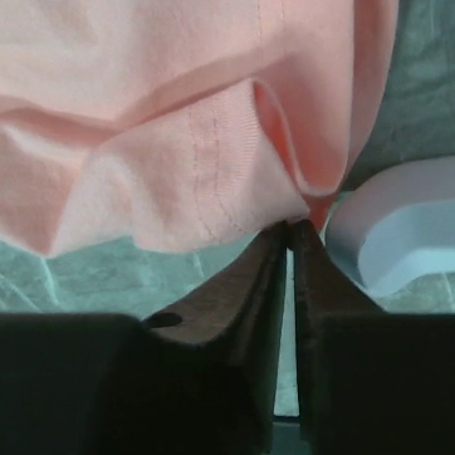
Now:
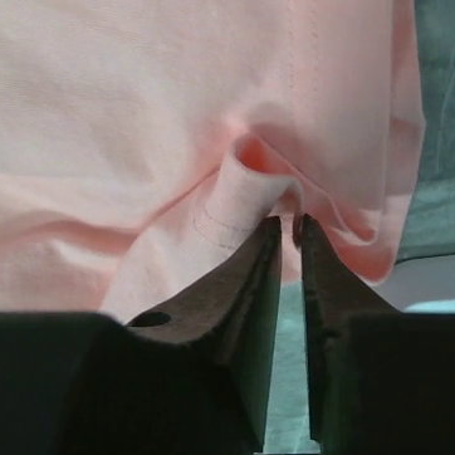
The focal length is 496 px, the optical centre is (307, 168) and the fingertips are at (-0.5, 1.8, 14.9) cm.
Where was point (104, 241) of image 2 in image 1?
[66, 132]
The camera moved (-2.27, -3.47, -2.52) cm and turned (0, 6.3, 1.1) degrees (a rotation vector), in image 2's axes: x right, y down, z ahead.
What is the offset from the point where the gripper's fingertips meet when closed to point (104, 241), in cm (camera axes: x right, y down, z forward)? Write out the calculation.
Same point in image 1: (66, 132)
Lens distortion: small
Without the rotation = (66, 132) rotated by (0, -6.3, -1.1) degrees = (-6, 135)
Disparity in x = -6 - 104 = -110 px
Pixels from centre = -6 - 307 = -313 px
Depth = (focal length * move right - pixels from centre * move ahead) / disparity = (496 * (-2.27) - (-313) * (-2.52)) / (-110) = (-1125.92 - 788.76) / (-110) = -1914.68 / (-110) = 17.4 cm
Right of the camera = (x - centre x) * depth / focal length = (104 - 307) * 17.4 / 496 = -7.1 cm
Down from the camera = (y - centre y) * depth / focal length = (241 - 168) * 17.4 / 496 = 2.6 cm
From the fingertips = (right, down, depth) - fingertips = (-7.1, 2.6, 17.4) - (-0.5, 1.8, 14.9) = (-6.6, 0.8, 2.5) cm
Between the fingers? no
